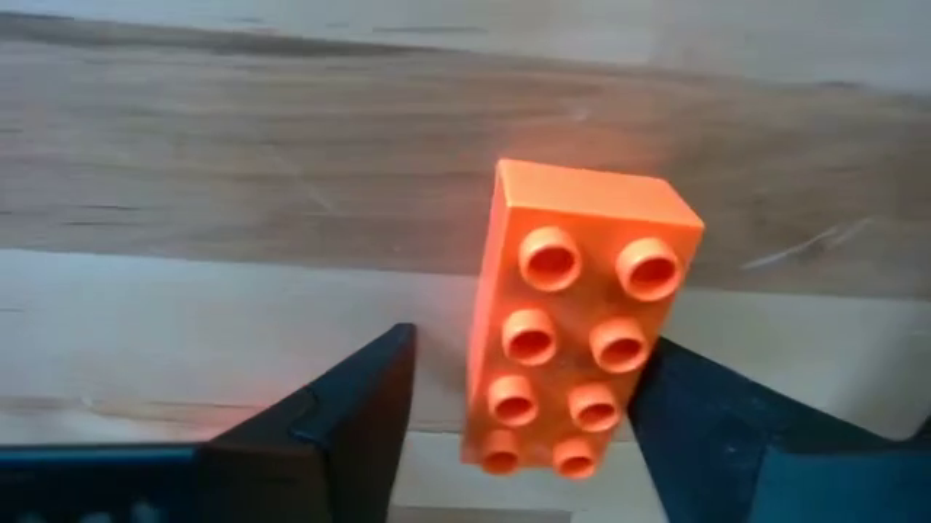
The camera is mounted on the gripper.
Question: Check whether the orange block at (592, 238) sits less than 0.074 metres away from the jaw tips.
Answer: yes

